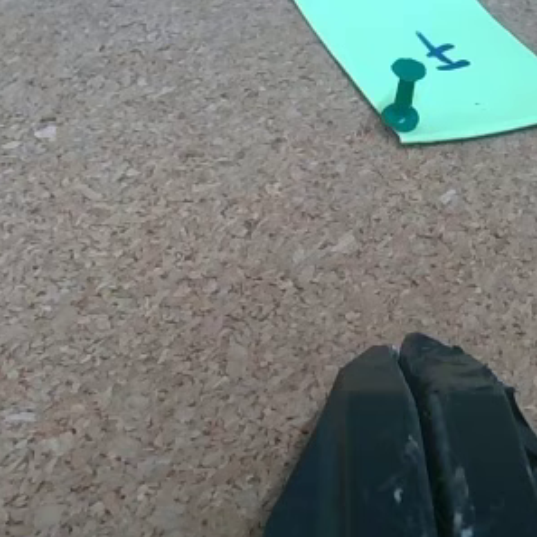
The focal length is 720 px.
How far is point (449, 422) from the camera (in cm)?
7.3
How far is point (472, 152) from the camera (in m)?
0.15
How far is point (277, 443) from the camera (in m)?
0.10
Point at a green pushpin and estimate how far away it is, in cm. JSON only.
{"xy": [400, 103], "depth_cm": 14.7}
